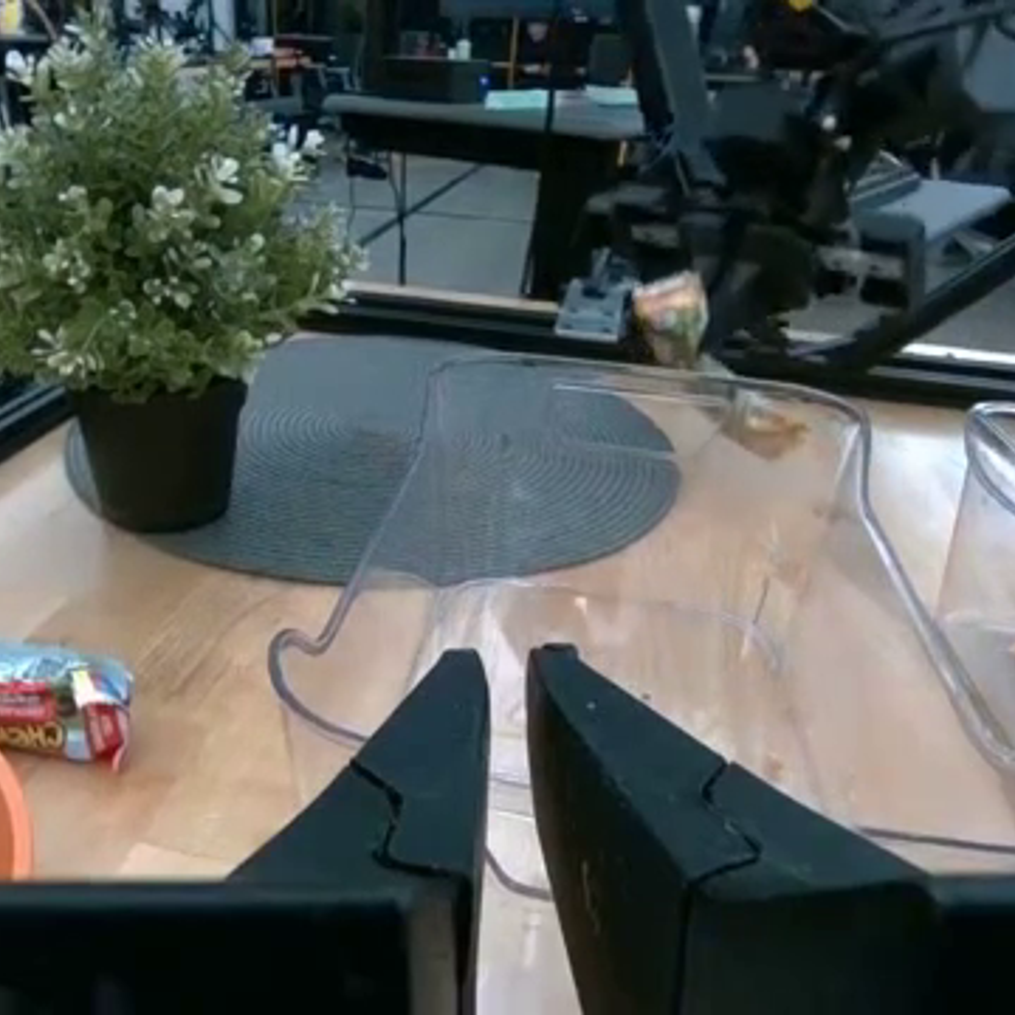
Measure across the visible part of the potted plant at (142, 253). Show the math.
Physical size ≈ 14.6 cm
Opposite edges: (15, 377), (270, 129)
Size in the image = sqrt((270 - 15)^2 + (377 - 129)^2) = 356 px
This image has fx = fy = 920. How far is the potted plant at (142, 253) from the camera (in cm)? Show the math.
Distance = focal length * physical size / size in the image = 920 * 14.6 / 356 = 37.7 cm
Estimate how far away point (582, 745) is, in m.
0.081
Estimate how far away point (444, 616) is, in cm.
41.7
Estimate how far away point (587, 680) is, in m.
0.095
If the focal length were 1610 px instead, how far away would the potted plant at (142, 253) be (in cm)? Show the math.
Distance = focal length * physical size / size in the image = 1610 * 14.6 / 356 = 66.0 cm
